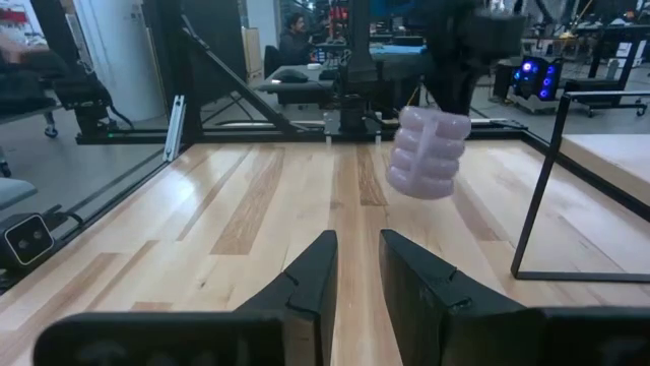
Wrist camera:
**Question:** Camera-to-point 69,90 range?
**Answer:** Close to 695 millimetres.

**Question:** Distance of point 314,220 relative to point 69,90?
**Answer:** Close to 637 millimetres.

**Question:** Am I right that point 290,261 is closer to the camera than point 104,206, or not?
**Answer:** Yes

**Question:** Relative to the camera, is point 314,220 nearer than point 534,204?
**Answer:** No

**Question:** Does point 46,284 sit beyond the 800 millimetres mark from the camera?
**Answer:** No

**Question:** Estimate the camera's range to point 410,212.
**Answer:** 450 millimetres or so.

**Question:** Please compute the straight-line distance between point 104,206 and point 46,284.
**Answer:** About 166 millimetres.

